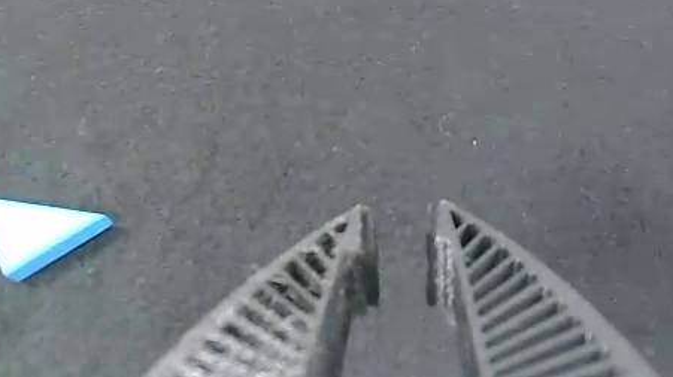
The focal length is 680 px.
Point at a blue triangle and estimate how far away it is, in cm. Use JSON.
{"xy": [42, 233], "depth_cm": 22.3}
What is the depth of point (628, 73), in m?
0.240
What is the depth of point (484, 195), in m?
0.220
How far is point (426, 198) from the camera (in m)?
0.221
